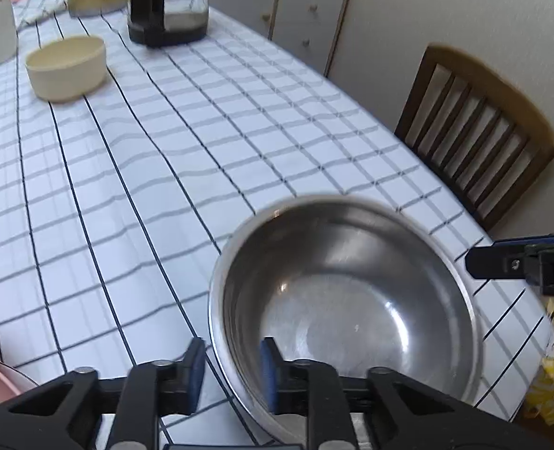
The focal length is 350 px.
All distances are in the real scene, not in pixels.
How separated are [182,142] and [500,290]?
36.2 cm

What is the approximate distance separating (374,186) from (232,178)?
0.148m

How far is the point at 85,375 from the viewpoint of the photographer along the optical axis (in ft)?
0.262

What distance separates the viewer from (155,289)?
0.792ft

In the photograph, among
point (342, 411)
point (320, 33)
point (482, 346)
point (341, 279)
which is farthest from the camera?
point (320, 33)

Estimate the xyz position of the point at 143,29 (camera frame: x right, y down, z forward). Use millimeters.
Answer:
(-197, -314, 468)

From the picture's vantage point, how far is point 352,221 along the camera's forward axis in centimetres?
26.5

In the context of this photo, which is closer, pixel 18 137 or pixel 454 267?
pixel 454 267

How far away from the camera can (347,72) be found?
1.214 metres

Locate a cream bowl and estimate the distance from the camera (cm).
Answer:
(66,68), 33.3 cm

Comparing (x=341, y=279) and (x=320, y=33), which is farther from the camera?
(x=320, y=33)

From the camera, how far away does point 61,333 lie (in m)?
0.204

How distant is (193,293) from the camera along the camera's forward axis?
0.245m

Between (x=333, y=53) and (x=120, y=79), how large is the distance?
1009 millimetres

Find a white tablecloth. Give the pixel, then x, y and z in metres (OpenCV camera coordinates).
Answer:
(152,172), at (-0.113, -0.050, 0.309)

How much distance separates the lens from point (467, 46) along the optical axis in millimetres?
793

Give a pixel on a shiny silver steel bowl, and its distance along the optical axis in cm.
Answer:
(346, 296), 26.7 cm

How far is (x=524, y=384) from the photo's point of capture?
0.247 m

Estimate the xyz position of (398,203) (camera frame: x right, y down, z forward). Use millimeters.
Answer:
(126, -24, 353)

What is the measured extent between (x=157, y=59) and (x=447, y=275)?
468mm
